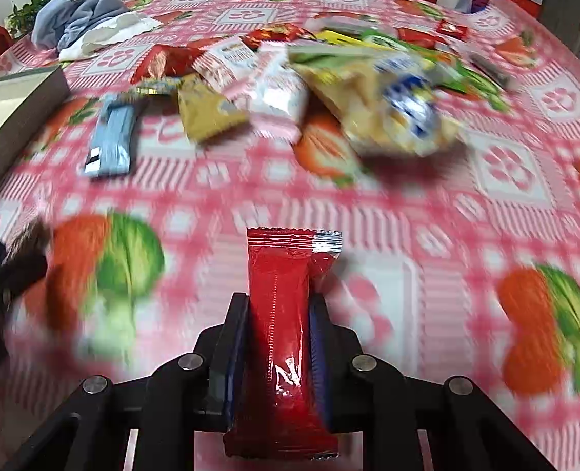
the depth at the surface at (113, 89)? 24.0cm
Looking at this photo, what's the depth of the red snack packet at pixel (281, 332)? 10.3cm
the depth at the surface at (480, 317)? 13.3cm
For this photo, is the surface at (40, 25) or the surface at (98, 257) closer to the camera? the surface at (98, 257)
From where this photo was taken, how far away is the surface at (479, 58)? 27.2cm
From the red snack packet at pixel (281, 332), how far is the surface at (98, 257)? 11.1cm
If you stretched a string from the surface at (113, 366) straight to the surface at (40, 25), how long would it be? 45.9cm
I'd like the distance from the camera to the surface at (113, 366). 11.8cm
